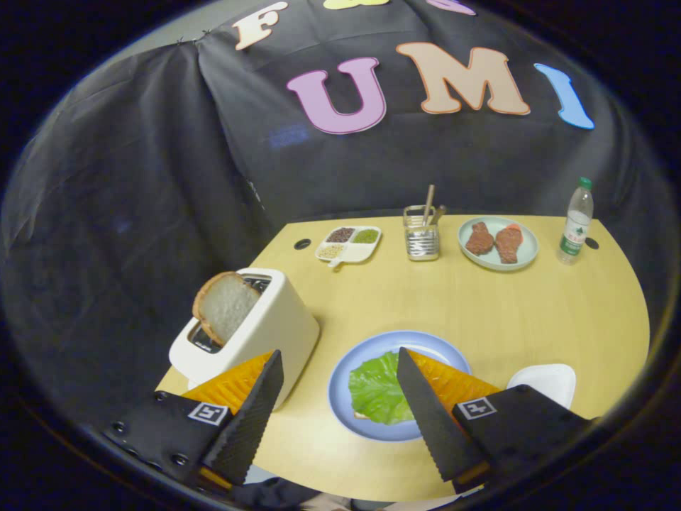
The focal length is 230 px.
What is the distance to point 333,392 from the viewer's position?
0.913ft

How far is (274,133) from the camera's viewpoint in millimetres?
730

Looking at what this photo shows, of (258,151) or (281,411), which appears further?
(258,151)

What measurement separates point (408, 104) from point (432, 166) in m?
0.25

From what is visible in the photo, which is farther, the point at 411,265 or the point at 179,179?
the point at 179,179

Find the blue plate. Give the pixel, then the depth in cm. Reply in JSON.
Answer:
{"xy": [350, 355], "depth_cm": 32.8}

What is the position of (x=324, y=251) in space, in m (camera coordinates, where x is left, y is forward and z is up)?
(0.044, 0.645, 0.013)

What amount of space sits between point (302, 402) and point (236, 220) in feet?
2.56

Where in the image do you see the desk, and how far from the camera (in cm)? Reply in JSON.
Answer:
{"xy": [521, 312], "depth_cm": 31.6}

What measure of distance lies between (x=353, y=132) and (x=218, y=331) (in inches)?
29.30

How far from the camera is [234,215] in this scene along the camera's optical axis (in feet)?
2.74

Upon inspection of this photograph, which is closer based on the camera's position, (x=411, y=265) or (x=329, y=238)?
(x=411, y=265)

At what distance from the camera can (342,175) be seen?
788mm

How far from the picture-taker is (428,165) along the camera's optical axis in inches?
26.37

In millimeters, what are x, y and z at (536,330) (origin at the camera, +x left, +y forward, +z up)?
(-339, 273, -143)

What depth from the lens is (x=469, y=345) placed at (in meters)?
0.31

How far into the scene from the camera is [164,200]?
58.6cm

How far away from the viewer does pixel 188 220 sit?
67.7cm

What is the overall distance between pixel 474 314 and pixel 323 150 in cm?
73.2
